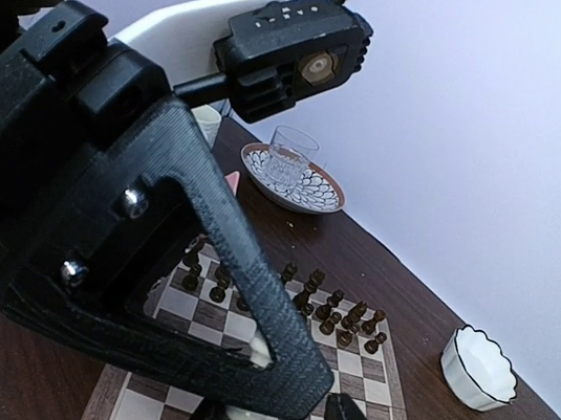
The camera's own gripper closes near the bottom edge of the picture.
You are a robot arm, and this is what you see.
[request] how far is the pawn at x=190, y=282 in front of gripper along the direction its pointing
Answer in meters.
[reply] Approx. 0.217 meters
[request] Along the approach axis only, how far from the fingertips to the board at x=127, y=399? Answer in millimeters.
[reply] Approx. 87 millimeters
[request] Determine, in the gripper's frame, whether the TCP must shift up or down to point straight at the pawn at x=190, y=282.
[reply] Down
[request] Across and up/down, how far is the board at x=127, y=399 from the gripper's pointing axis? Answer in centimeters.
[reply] Left by 10.6 centimeters / down by 11.9 centimeters
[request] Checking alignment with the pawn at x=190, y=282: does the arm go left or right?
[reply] Left
